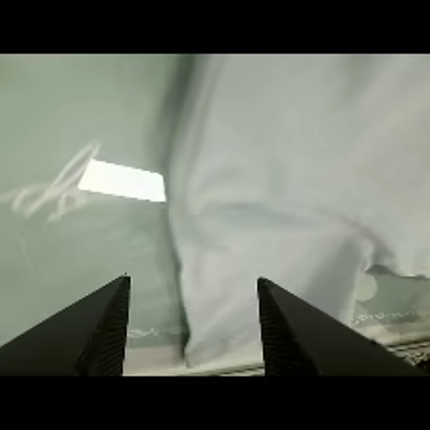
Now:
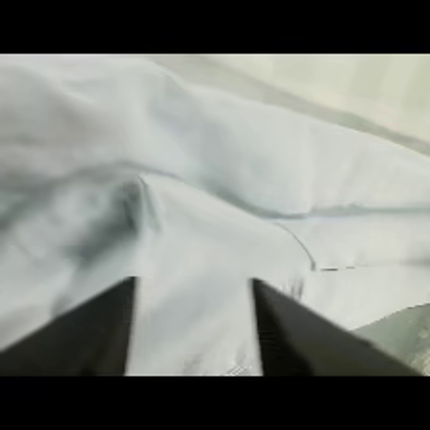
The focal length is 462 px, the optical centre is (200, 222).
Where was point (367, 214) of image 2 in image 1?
out of view
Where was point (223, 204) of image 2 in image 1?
out of view
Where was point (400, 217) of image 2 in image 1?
out of view
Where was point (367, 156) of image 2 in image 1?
out of view
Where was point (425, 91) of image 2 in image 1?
out of view
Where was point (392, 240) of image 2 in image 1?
out of view
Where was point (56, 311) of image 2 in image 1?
out of view
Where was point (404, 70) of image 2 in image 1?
out of view
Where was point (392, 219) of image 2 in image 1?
out of view
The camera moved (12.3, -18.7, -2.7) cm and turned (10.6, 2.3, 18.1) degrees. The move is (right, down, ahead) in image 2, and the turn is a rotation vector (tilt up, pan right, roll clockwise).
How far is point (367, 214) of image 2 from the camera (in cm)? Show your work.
Match in image 1: out of view, so can't triangulate
Depth by eye: about 38.2 cm
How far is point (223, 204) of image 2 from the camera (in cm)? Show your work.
Match in image 1: out of view, so can't triangulate
Depth by eye: about 27.2 cm
